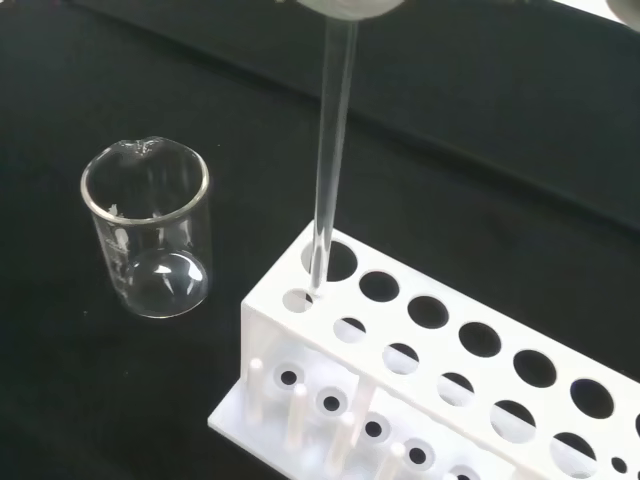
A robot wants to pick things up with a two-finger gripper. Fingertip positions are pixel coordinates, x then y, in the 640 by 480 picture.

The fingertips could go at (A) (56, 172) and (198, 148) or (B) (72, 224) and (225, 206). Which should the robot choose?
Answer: B

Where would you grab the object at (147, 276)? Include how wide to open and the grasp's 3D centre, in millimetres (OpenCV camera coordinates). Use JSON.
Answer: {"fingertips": [[70, 224], [227, 201]], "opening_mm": 90, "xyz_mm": [-102, -17, 363]}

